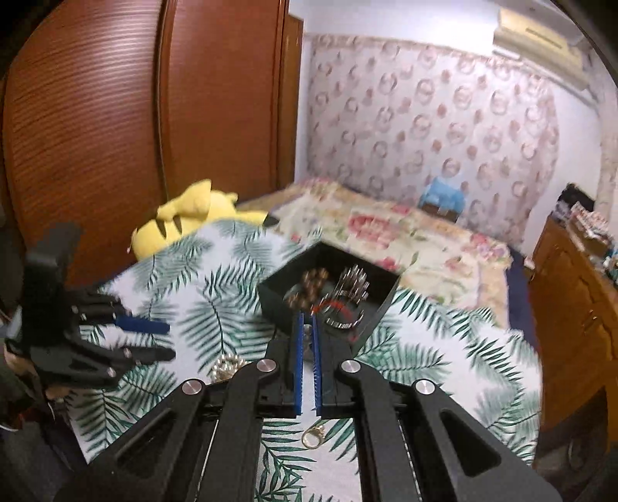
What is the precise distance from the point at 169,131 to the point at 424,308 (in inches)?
40.99

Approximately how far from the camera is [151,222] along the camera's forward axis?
24.77 inches

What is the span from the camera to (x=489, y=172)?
139.5 centimetres

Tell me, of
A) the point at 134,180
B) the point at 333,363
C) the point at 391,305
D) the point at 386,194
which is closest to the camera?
the point at 333,363

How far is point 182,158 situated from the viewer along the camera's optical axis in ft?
2.826

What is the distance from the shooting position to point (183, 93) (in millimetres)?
705

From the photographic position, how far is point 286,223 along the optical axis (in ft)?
3.462

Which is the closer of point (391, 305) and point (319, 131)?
point (391, 305)

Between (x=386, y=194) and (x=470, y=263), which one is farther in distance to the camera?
(x=386, y=194)

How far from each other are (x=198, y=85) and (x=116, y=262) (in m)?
0.842

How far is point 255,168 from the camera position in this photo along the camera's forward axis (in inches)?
50.00

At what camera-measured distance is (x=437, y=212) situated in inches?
63.14

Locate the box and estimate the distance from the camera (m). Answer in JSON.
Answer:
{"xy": [328, 294], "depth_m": 0.306}

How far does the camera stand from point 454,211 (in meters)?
1.605

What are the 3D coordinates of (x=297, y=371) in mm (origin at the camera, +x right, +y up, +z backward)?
(-4, -40, -79)

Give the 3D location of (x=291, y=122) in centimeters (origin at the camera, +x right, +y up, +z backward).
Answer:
(-16.2, 133.3, -201.7)

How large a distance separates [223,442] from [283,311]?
0.210m

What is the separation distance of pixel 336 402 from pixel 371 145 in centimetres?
216.3
